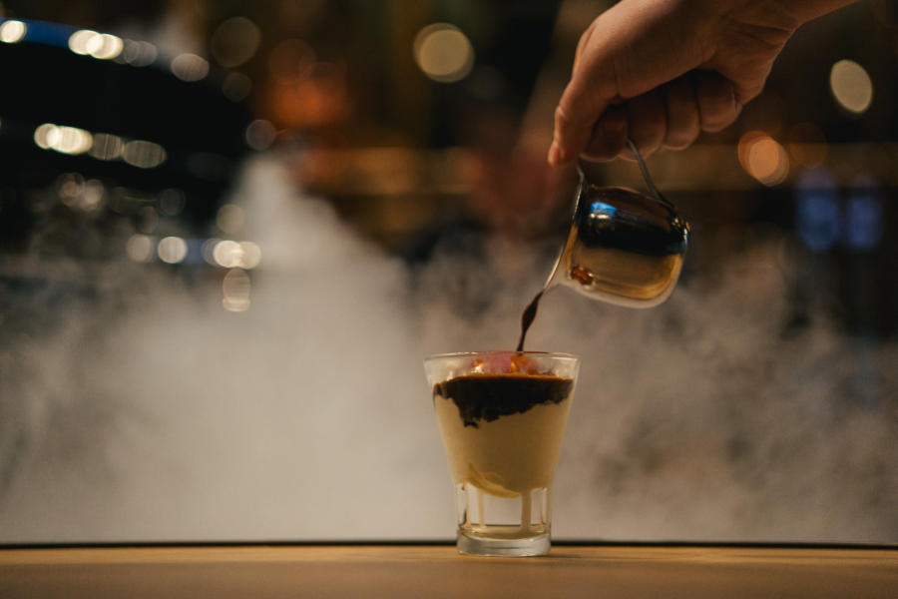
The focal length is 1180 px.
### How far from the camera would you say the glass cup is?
Around 20.7 inches.

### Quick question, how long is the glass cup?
Around 3.6 inches.

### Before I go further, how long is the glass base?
Around 1.6 inches.

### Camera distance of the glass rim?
Around 20.6 inches.

